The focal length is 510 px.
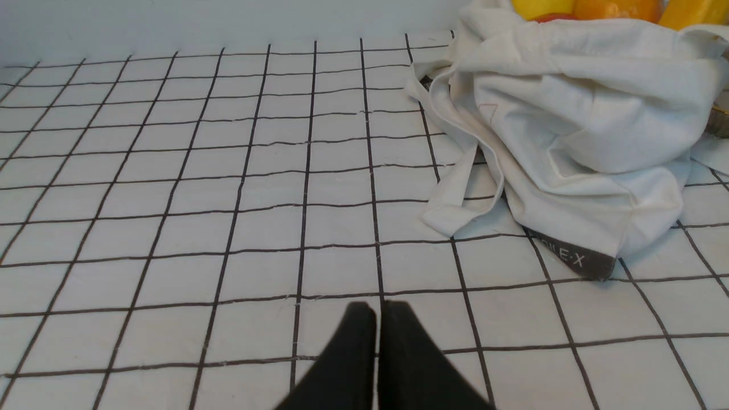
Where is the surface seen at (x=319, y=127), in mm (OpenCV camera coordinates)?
(-38, -67, 411)

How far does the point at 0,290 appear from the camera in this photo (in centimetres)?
29.5

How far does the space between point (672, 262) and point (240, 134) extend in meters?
0.310

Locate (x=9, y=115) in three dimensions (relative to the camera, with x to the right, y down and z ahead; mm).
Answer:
(-303, -81, 437)

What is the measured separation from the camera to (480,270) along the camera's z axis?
296mm

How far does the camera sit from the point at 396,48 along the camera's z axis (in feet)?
1.684

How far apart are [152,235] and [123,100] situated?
7.25 inches

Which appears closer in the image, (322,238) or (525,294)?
(525,294)

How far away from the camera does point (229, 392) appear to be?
9.66 inches

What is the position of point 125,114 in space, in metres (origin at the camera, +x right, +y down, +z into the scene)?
(-0.203, -0.082, 0.434)

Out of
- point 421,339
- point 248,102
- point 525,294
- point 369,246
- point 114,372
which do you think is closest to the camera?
point 421,339

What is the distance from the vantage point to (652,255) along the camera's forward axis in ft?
0.987

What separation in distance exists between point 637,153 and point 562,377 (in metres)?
0.136

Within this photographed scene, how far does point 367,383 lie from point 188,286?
234 millimetres

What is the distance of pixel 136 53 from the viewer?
0.516 meters

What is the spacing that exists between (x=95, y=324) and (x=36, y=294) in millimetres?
47

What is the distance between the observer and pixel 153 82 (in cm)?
47.3

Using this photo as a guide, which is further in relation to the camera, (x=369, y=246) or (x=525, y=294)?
(x=369, y=246)

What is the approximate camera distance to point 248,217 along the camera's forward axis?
33.5cm

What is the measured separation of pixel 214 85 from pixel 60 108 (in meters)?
0.130

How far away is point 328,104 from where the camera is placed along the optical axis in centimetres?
43.7

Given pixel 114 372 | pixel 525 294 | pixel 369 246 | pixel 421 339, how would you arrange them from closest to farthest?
pixel 421 339 → pixel 114 372 → pixel 525 294 → pixel 369 246

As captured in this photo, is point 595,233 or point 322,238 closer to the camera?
point 595,233
